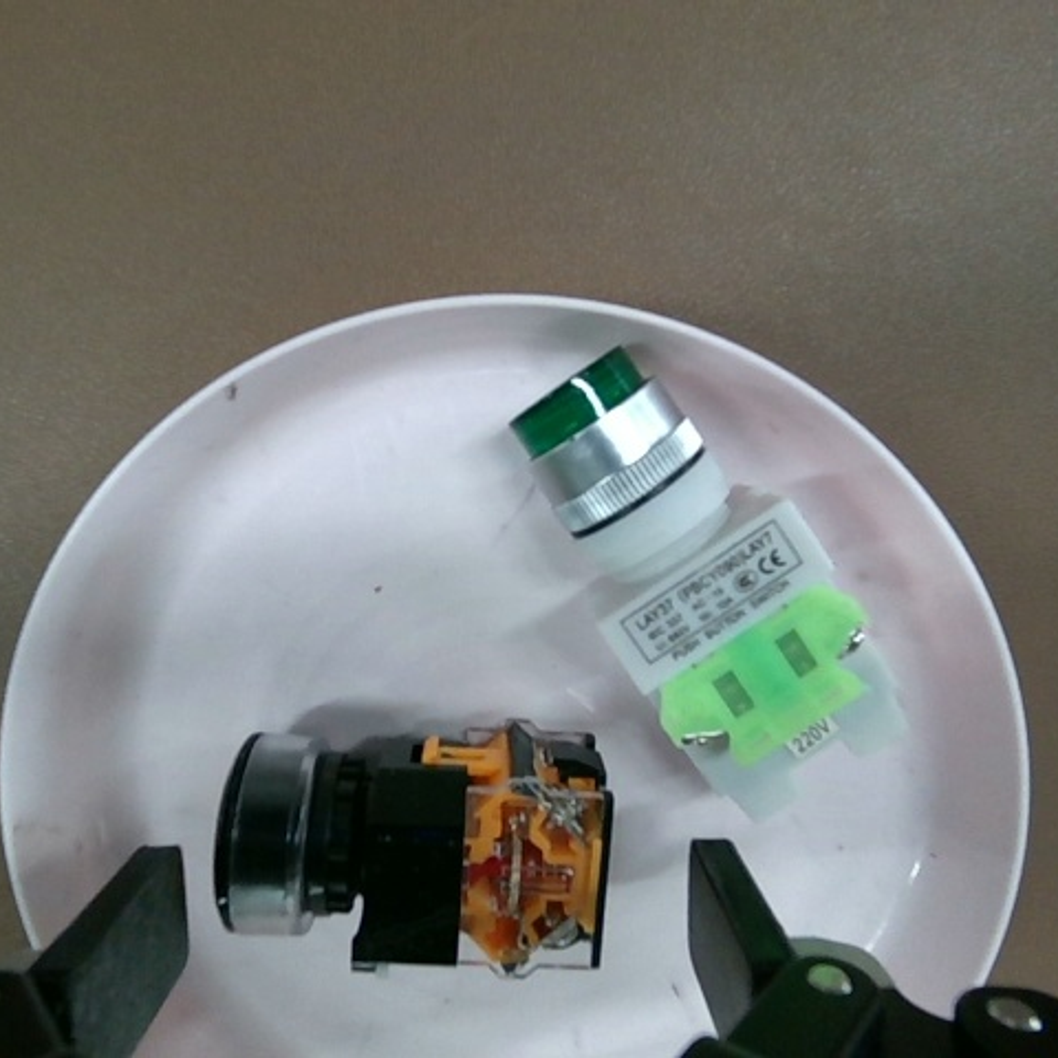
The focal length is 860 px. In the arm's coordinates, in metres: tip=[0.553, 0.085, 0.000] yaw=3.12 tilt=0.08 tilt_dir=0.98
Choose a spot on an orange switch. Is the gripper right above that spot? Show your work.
Orange switch: pixel (446, 849)
Going straight down, the gripper lands at: (442, 861)
Offset right in the image ≈ 0.004 m
Offset up in the image ≈ 0.013 m
Image right, in the arm's axes = (cos(yaw), sin(yaw)) = (cos(3.12), sin(3.12)) = (-1.000, 0.022)
Image up, in the arm's axes = (-sin(yaw), cos(yaw)) = (-0.022, -1.000)
Move = offset right × image right + offset up × image up = 0.004 × (-1.000, 0.022) + 0.013 × (-0.022, -1.000) = (-0.004, -0.013) m
Goal = tip + move = (0.553, 0.085) + (-0.004, -0.013) = (0.549, 0.072) m
Length of the move = √((-0.004)² + (-0.013)²) = 0.014 m
Lined up (within 0.02 m)? 0.014 < 0.02, so yes
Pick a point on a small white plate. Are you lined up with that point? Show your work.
Small white plate: pixel (336, 510)
Going straight down, the gripper lands at: (442, 861)
Offset right in the image ≈ -0.018 m
Offset up in the image ≈ 0.068 m
Image right, in the arm's axes = (cos(yaw), sin(yaw)) = (cos(3.12), sin(3.12)) = (-1.000, 0.022)
Image up, in the arm's axes = (-sin(yaw), cos(yaw)) = (-0.022, -1.000)
Move = offset right × image right + offset up × image up = -0.018 × (-1.000, 0.022) + 0.068 × (-0.022, -1.000) = (0.017, -0.068) m
Goal = tip + move = (0.553, 0.085) + (0.017, -0.068) = (0.570, 0.017) m
Length of the move = √(0.017² + (-0.068)²) = 0.070 m
Lined up (within 0.02 m)? 0.070 ≥ 0.02, so no
